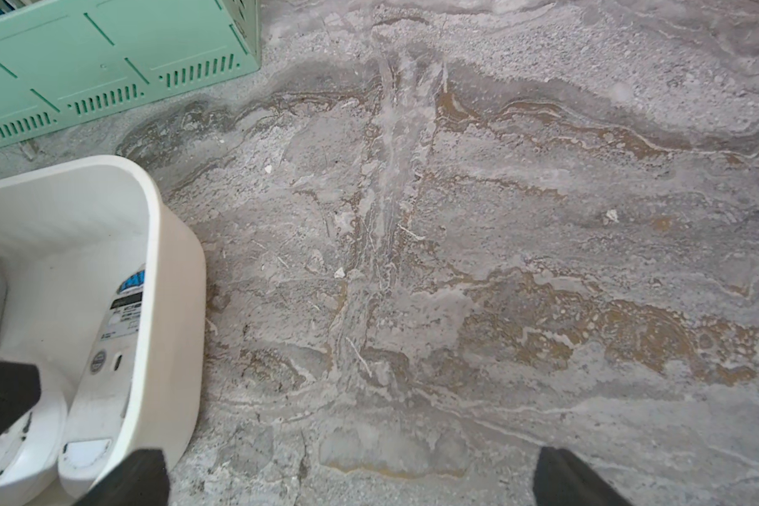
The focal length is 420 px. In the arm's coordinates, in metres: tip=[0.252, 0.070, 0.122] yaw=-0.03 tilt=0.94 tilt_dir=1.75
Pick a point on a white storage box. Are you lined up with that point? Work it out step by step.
White storage box: at (71, 224)
Going straight down, the gripper lands at: (422, 458)
Offset right in the image ~ -0.215 m
Offset up in the image ~ 0.122 m
Image right, in the arm's axes = (cos(yaw), sin(yaw)) = (cos(-0.03), sin(-0.03)) = (1.000, -0.030)
Image up, in the arm's axes = (-sin(yaw), cos(yaw)) = (0.030, 1.000)
Move = offset right * image right + offset up * image up = -0.215 * (1.000, -0.030) + 0.122 * (0.030, 1.000) = (-0.211, 0.128) m
Goal = tip + move = (0.252, 0.070) + (-0.211, 0.128) = (0.041, 0.198) m
Distance to move = sqrt((-0.211)**2 + 0.128**2) = 0.247 m
Lined up (within 0.02 m)? 0.247 >= 0.02, so no
